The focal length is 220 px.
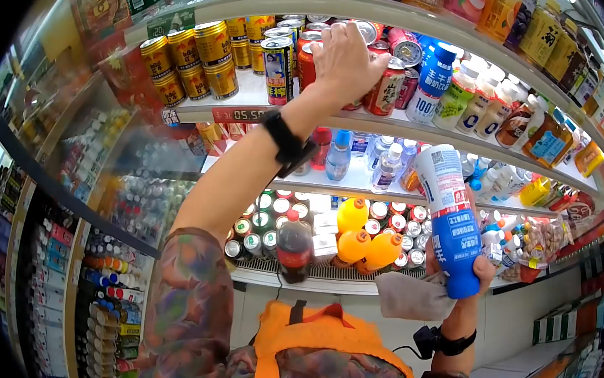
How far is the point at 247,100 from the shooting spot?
0.44 metres

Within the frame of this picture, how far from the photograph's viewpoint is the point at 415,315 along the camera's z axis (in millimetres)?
231

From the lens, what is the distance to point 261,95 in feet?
1.47

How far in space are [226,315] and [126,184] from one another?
37.15 inches

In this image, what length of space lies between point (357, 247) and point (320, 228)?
0.396ft

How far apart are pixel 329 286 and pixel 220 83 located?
731mm

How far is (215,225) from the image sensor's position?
0.24 m

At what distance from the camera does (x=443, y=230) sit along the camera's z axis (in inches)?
7.93

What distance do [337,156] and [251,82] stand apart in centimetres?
28.9

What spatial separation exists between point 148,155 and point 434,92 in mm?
1173

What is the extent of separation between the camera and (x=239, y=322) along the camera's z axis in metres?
1.21

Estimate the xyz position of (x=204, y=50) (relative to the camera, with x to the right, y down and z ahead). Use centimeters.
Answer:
(-18.7, -26.0, 33.2)

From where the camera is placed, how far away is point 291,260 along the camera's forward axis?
24.45 inches

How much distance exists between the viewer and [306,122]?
0.23 metres

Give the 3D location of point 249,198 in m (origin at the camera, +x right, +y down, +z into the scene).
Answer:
(-0.059, 0.011, 0.246)

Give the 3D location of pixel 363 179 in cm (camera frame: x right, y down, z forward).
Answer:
(18.4, -3.0, 65.4)

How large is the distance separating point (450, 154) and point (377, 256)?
17.99 inches

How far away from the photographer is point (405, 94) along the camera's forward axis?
15.23 inches
